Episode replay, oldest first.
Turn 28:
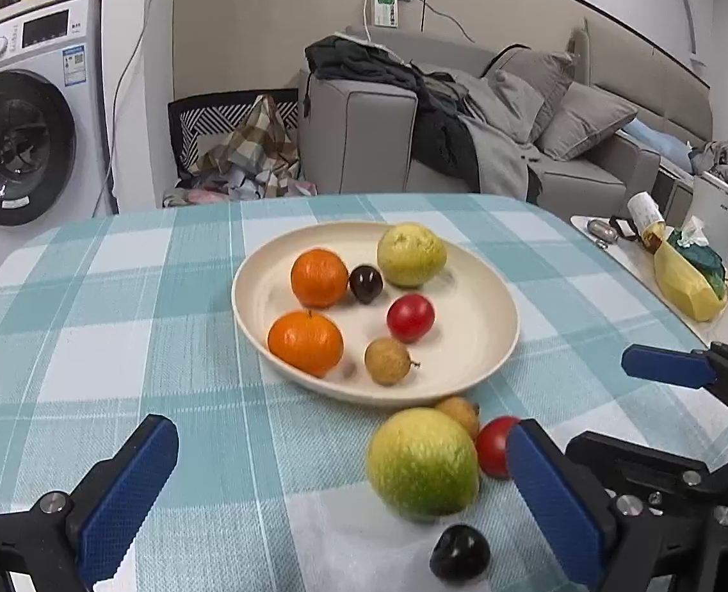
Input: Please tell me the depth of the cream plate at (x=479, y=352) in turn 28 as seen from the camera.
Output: approx. 12.0 in
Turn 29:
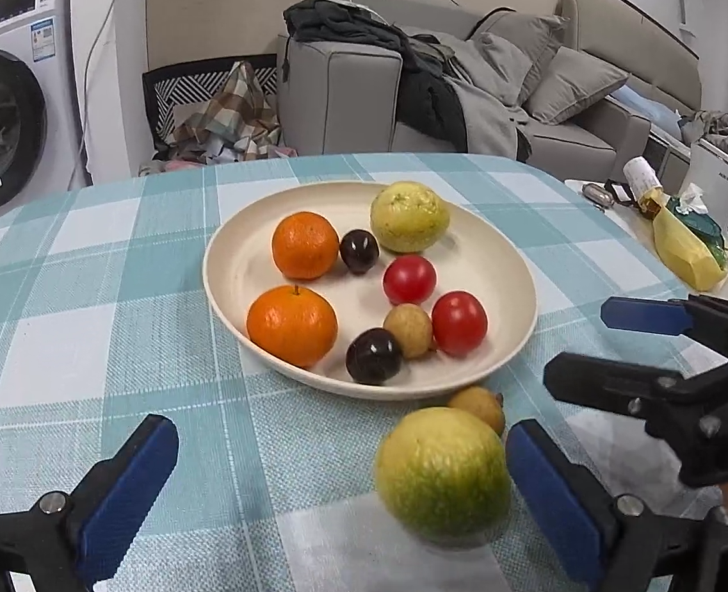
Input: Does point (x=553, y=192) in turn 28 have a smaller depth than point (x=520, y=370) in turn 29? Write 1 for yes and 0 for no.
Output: 0
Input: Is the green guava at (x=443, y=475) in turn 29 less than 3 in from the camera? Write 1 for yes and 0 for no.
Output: 0
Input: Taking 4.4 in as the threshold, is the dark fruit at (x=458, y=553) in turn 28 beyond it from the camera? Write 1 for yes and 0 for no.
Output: 1
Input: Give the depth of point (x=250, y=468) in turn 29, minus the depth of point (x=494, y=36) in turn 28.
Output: -61.3 in
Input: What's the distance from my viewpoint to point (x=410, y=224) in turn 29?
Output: approx. 11.7 in
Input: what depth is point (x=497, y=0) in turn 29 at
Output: approx. 63.5 in
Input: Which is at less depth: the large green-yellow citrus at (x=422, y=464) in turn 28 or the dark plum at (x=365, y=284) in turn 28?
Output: the large green-yellow citrus
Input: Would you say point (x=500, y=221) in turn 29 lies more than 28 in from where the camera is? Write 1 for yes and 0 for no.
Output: 0
